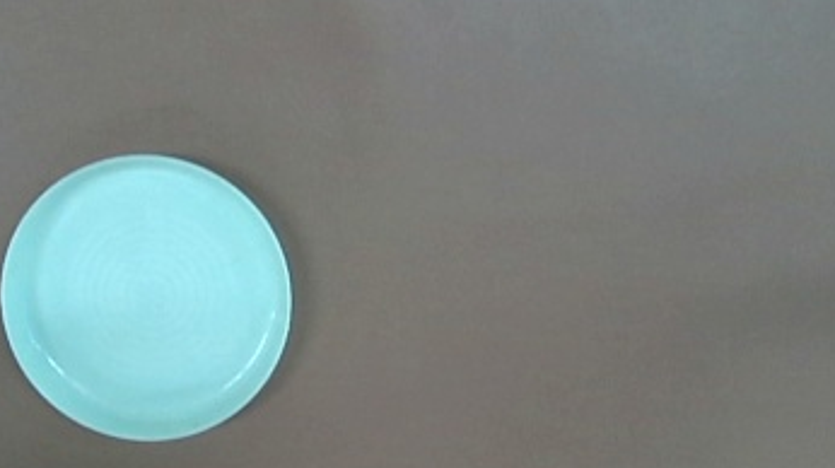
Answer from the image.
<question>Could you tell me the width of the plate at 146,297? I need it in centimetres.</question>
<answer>~18.7 cm.</answer>
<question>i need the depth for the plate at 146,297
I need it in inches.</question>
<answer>~24.1 in.</answer>
